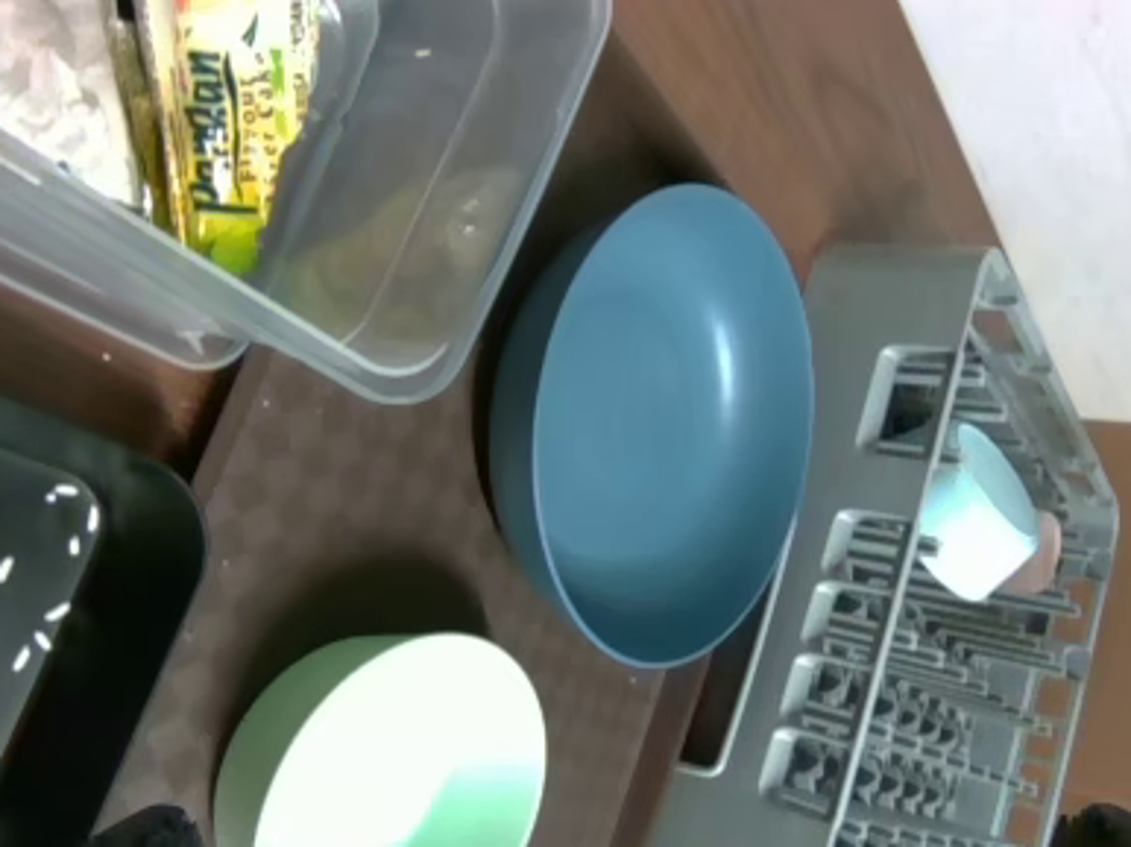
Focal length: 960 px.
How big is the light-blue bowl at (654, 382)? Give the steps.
True size ~ 19.5 cm
Edge pixels: (615, 656), (687, 186)
Size in pixels = sqrt((687 - 615)**2 + (656 - 186)**2) = 475 px
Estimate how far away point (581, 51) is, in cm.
24.3
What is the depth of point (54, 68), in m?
0.214
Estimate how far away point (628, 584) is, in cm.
44.2
